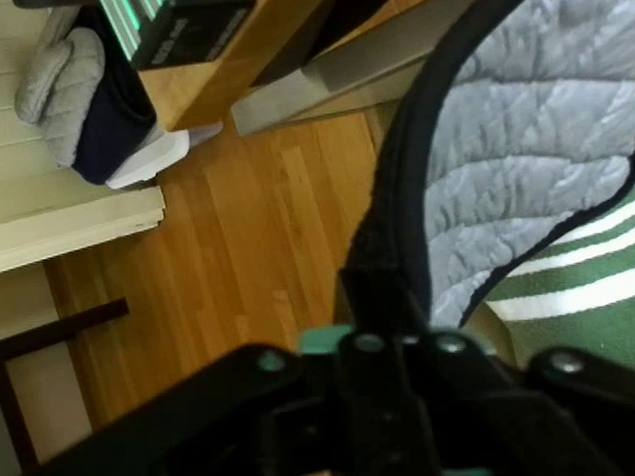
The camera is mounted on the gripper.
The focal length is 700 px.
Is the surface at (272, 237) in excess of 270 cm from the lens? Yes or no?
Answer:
No.
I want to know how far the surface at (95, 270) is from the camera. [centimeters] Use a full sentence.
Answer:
The surface at (95, 270) sits 234.1 cm from the camera.
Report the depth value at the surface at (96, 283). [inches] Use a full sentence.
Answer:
The range from the camera to the surface at (96, 283) is 92.7 in.
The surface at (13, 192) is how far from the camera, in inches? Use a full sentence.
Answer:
Seen from the camera, the surface at (13, 192) lies at a depth of 65.1 in.
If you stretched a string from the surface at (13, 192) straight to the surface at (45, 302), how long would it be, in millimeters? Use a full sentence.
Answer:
The vector from the surface at (13, 192) to the surface at (45, 302) has a length of 1184 mm.
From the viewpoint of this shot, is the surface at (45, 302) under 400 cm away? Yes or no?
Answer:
Yes.
